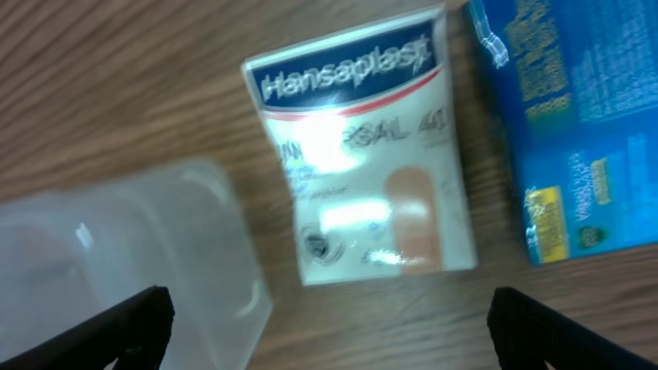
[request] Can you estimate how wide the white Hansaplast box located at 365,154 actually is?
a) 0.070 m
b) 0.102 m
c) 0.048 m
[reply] a
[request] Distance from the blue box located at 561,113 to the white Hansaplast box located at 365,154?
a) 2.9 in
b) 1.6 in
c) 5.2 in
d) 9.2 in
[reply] a
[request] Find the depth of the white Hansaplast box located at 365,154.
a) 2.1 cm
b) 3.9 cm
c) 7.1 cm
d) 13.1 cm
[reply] d
